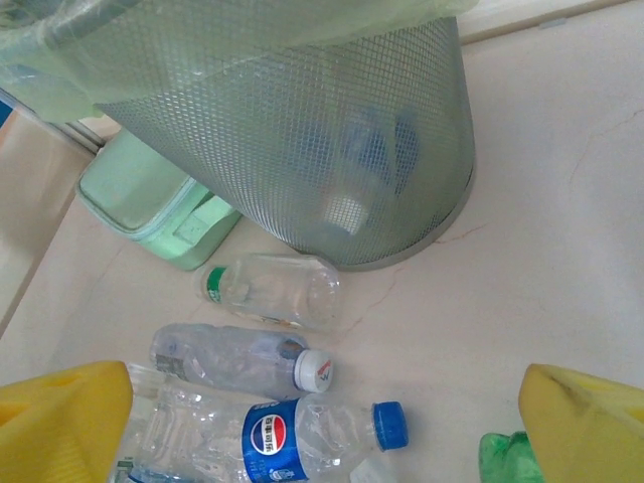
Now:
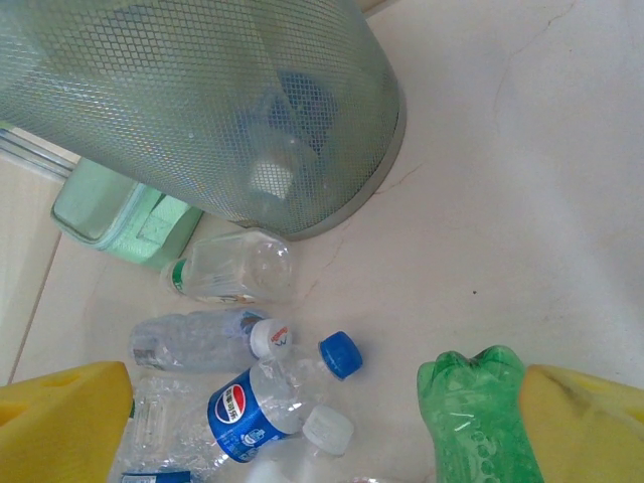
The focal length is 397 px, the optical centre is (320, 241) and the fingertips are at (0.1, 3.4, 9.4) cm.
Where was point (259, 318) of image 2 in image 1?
[300, 346]
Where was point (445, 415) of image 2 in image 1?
out of view
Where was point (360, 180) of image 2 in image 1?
[426, 228]
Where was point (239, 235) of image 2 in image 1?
[297, 261]
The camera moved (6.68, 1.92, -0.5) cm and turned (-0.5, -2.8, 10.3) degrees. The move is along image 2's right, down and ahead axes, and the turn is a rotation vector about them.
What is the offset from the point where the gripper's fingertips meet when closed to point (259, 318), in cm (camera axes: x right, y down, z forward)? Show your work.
Same point in image 1: (300, 346)
Lens distortion: small
Without the rotation = (300, 346) rotated by (0.5, 2.8, -10.3) degrees = (338, 342)
Disparity in x = 338 - 259 = 79 px
Pixels from centre = 338 - 320 = 18 px
Depth = (focal length × move right - pixels from centre × move ahead) / disparity = (397 × 6.68 - 18 × (-0.5)) / 79 = (2651.96 - (-9)) / 79 = 2660.96 / 79 = 33.7 cm
Right of the camera = (x - centre x) × depth / focal length = (259 - 320) × 33.7 / 397 = -5.2 cm
Down from the camera = (y - centre y) × depth / focal length = (318 - 241) × 33.7 / 397 = 6.5 cm
From the fingertips = (right, down, depth) - fingertips = (-5.2, 6.5, 33.7) - (0.1, 3.4, 9.4) = (-5.3, 3.1, 24.3) cm
Between the fingers? no
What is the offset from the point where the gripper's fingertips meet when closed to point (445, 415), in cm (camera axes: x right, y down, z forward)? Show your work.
Same point in image 1: out of view, so can't triangulate
Estimated depth ≈ 20.0 cm
Right of the camera = (x - centre x) × depth / focal length = (445 - 320) × 20.0 / 397 = 6.3 cm
Down from the camera = (y - centre y) × depth / focal length = (415 - 241) × 20.0 / 397 = 8.8 cm
From the fingertips = (right, down, depth) - fingertips = (6.3, 8.8, 20.0) - (0.1, 3.4, 9.4) = (6.2, 5.4, 10.6) cm
Between the fingers? no
